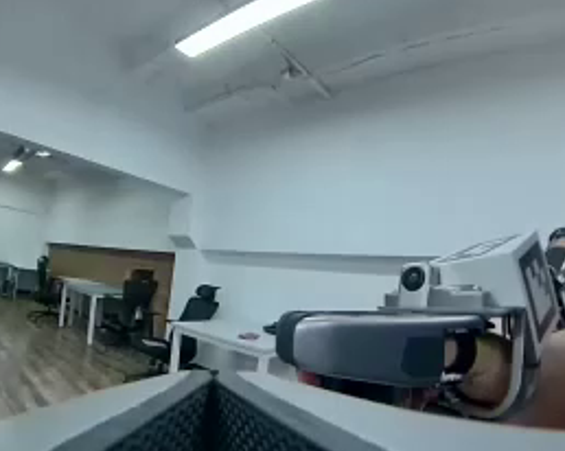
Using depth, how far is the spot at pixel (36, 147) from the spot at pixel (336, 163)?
262.8 centimetres
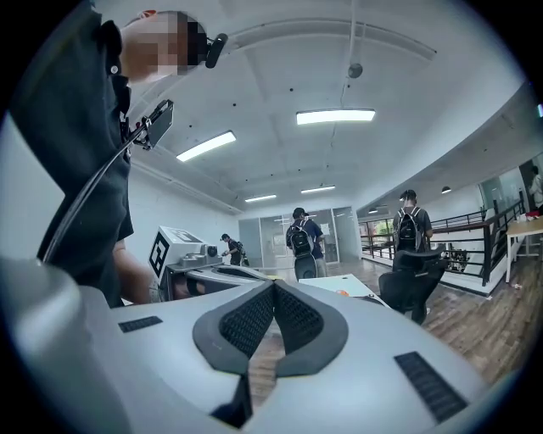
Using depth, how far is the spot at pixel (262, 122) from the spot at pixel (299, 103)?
85.4 centimetres
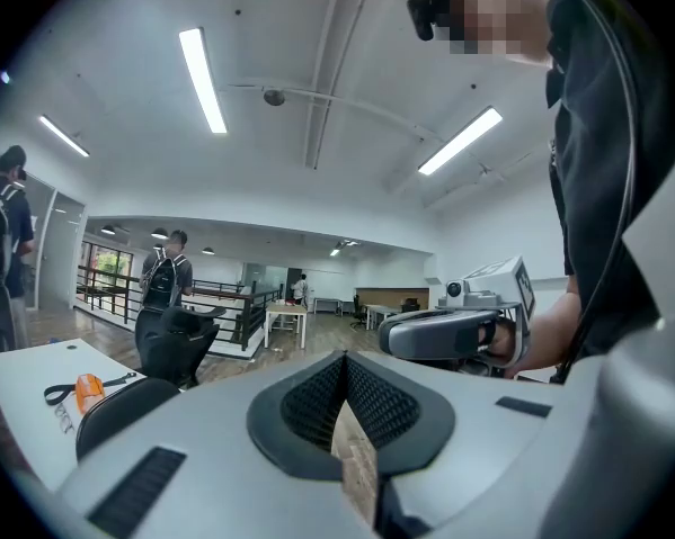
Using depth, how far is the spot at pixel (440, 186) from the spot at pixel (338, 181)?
184.2 centimetres
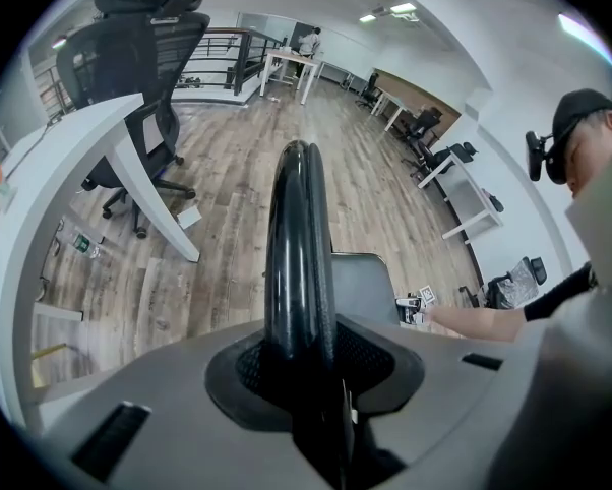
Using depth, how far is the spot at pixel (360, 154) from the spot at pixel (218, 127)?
170.5 centimetres
